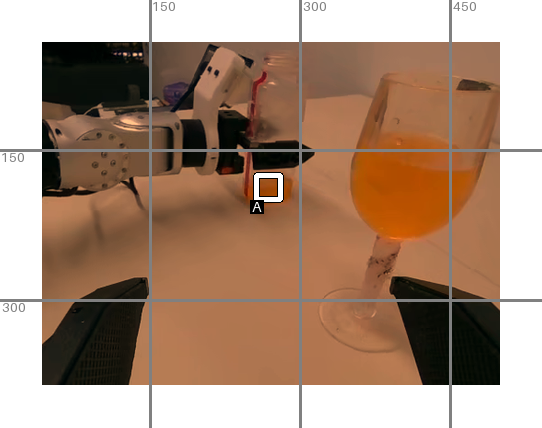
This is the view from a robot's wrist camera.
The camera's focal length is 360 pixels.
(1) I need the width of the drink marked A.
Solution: The drink marked A: about 0.035 m.
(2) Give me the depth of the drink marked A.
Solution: About 0.413 m.
